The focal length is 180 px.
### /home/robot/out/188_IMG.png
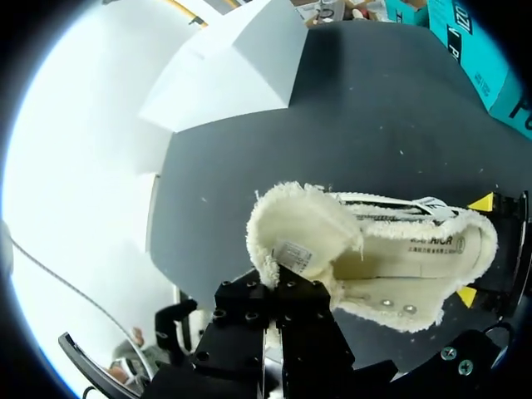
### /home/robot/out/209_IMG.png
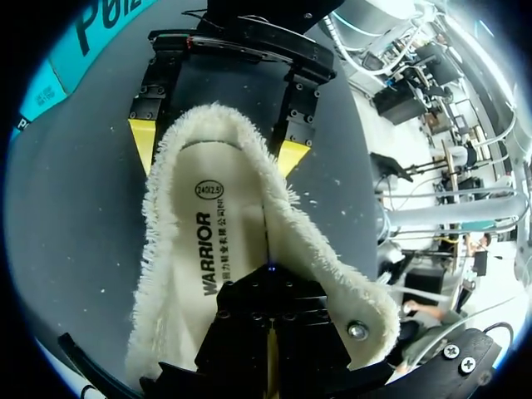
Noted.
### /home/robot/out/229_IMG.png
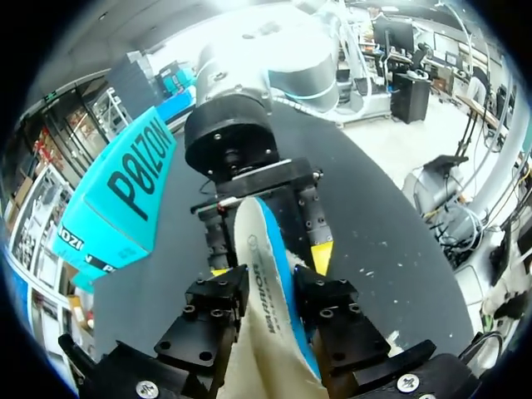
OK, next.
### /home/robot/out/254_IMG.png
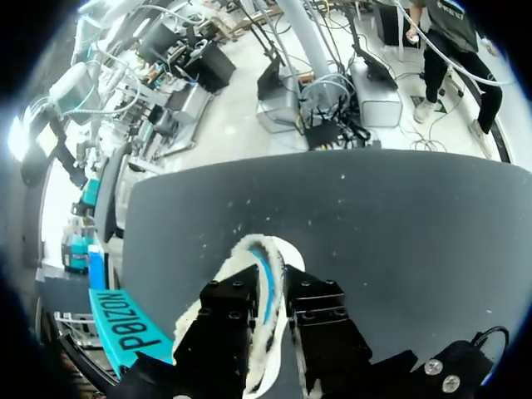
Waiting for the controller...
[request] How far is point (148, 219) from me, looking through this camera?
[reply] 376 mm
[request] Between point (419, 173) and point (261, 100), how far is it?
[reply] 948 mm
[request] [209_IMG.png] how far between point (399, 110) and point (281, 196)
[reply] 2143 mm
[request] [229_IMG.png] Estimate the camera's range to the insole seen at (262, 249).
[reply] 110 mm
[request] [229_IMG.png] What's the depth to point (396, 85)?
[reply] 1181 mm
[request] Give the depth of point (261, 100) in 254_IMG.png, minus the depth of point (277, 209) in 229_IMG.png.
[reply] 728 mm
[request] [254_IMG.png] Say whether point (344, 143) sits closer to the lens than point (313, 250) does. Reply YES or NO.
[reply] NO
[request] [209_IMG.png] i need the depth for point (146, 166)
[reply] 84 mm
